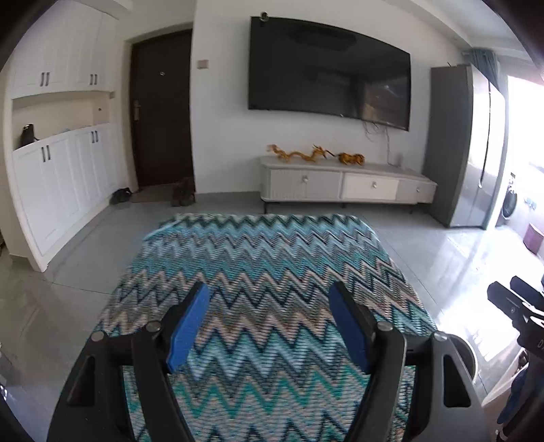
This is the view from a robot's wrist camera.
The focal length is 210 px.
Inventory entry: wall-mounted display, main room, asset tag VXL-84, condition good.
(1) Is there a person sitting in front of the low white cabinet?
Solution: No, nobody is sitting there.
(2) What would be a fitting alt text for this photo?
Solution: A robot's gripper jaws reach into a bright room with a zigzag-patterned covering, white cabinets and a wall-mounted screen.
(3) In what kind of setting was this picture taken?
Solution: Indoors, in a home-like room
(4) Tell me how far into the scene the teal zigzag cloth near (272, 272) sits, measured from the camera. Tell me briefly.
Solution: It's 0.40 m away.
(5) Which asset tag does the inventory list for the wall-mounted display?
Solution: VXL-84
